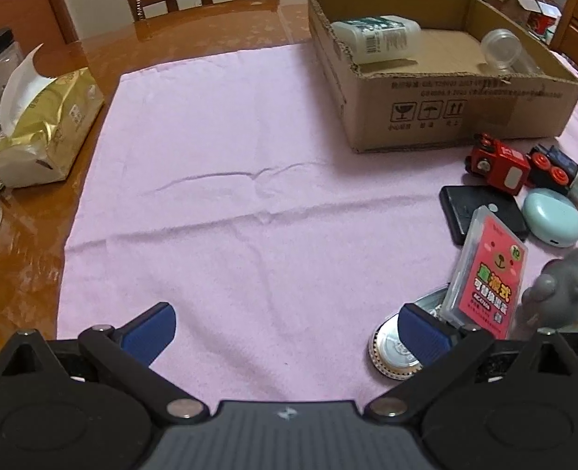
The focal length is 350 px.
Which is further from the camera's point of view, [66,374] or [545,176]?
[545,176]

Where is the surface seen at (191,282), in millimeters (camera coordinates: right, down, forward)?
(-65, 32, 224)

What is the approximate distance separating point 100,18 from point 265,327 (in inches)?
89.80

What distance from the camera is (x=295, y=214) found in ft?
0.82

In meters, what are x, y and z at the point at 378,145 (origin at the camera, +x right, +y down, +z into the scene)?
(0.075, -0.074, 0.275)

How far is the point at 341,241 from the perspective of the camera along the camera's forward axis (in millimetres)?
236

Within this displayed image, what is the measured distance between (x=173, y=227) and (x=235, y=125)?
0.12 meters

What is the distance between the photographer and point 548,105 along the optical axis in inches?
9.65

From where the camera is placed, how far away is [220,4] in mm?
529

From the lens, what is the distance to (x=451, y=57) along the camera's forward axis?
1.169 feet

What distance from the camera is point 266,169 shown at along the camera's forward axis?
0.28 metres

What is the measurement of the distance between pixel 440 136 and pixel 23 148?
1.261 feet

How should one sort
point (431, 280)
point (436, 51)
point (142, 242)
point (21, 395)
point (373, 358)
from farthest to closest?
point (436, 51) → point (142, 242) → point (431, 280) → point (373, 358) → point (21, 395)

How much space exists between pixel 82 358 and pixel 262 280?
147 mm

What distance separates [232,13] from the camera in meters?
0.49

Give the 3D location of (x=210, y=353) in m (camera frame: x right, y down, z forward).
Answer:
(-0.047, 0.071, 0.197)

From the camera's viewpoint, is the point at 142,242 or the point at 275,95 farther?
the point at 275,95

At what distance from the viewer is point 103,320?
0.21 m

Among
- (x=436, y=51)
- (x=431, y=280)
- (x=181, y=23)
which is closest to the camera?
(x=431, y=280)

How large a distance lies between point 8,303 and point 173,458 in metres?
0.28

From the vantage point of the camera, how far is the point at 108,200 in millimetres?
269

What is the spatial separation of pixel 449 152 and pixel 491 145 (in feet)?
0.14

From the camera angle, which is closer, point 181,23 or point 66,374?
point 66,374
